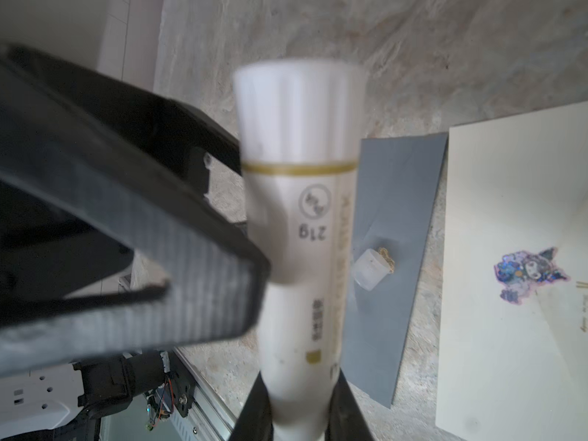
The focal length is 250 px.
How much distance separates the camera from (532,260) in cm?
16.1

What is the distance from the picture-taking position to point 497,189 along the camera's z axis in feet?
0.579

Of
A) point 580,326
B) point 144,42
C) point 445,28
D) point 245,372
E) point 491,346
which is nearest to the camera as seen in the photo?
point 580,326

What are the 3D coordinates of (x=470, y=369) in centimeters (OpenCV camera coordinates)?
(13.0, 10.3, 17.6)

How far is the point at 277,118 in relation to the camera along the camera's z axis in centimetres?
4.1

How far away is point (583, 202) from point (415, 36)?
0.170 metres

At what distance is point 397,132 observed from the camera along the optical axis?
226 mm

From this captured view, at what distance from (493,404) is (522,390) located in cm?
2.1

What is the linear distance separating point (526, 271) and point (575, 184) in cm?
5.6

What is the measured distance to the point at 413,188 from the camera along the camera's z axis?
213mm

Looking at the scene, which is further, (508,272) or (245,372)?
(245,372)

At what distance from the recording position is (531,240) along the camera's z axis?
16.3 centimetres

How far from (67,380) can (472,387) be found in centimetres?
48.7

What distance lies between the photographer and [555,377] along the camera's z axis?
0.149 metres

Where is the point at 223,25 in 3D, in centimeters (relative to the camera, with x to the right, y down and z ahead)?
(-11.2, -28.5, 41.0)

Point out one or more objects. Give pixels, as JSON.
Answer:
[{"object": "capped white cylindrical glue stick", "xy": [297, 229]}]

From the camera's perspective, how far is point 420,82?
21.7 cm

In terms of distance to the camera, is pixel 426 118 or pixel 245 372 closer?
pixel 426 118
